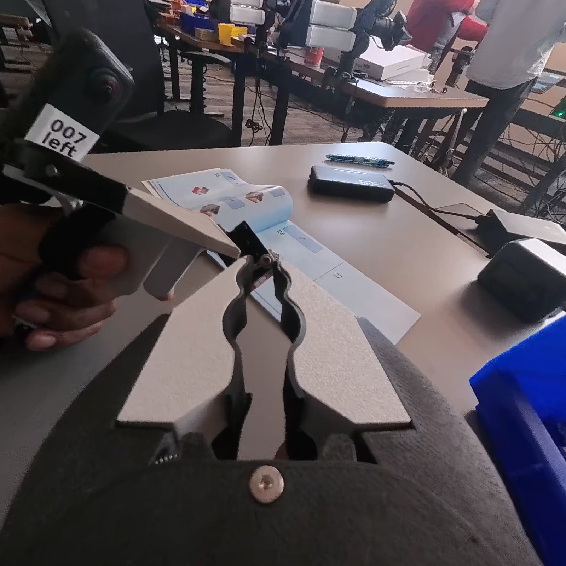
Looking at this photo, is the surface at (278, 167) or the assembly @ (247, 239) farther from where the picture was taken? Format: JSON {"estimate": "surface at (278, 167)"}
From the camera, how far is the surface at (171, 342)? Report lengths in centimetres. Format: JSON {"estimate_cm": 8.2}
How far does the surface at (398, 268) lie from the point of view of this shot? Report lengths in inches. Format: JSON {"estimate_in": 13.8}
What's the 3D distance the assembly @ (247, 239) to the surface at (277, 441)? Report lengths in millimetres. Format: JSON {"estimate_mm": 134}
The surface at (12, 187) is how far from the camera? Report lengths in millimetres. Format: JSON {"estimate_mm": 178}
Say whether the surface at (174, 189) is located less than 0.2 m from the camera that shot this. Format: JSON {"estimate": false}
